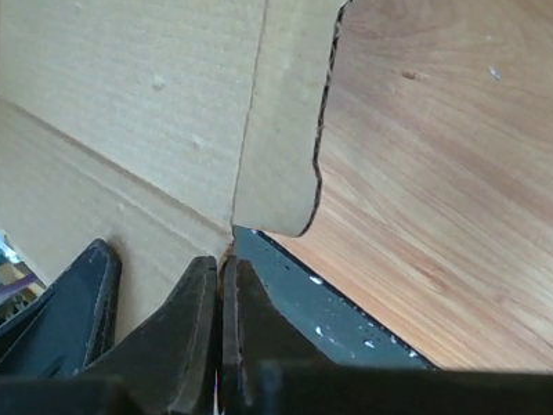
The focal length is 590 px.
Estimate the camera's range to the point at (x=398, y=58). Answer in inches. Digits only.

7.3

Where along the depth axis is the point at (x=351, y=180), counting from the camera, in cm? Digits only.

24.2

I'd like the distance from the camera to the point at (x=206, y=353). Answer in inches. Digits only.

3.3

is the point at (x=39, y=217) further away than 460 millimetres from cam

no

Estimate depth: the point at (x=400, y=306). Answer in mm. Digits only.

279

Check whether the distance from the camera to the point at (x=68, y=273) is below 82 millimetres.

no

